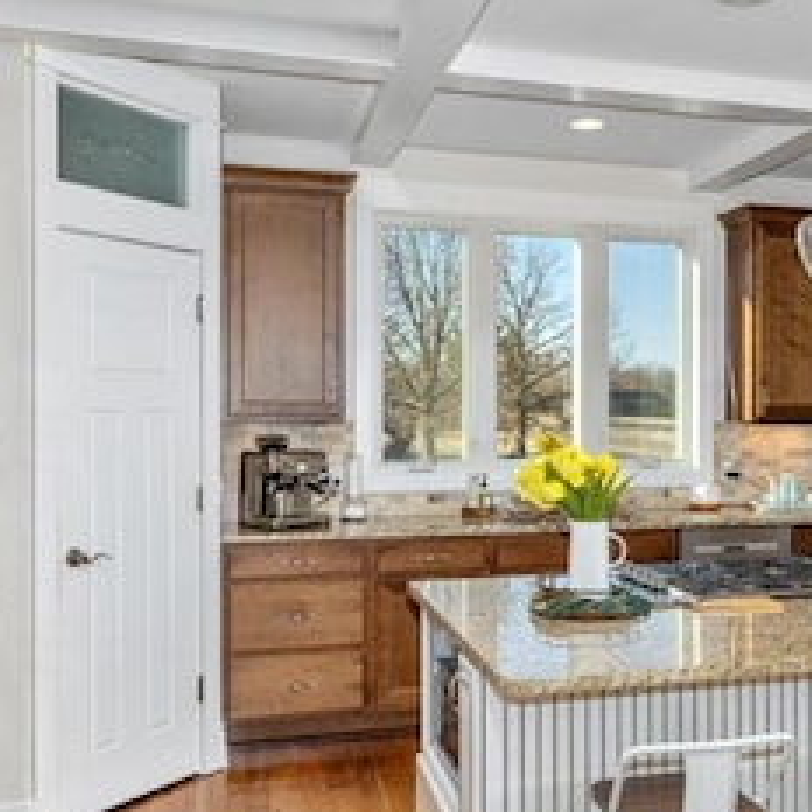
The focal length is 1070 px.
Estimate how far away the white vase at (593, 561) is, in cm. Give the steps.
Edges: (593, 520), (593, 595)
Real size ≈ 19.1 cm
Size in pixels = 595 - 520 = 75 px
Depth = focal length * real size / size in pixels = 1070 * 19.1 / 75 = 272.5 cm
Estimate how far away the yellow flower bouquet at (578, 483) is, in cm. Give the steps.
Edges: (518, 463), (622, 500)
Real size ≈ 27.1 cm
Size in pixels = sqrt((622 - 518)^2 + (500 - 463)^2) = 110 px
Depth = focal length * real size / size in pixels = 1070 * 27.1 / 110 = 263.6 cm
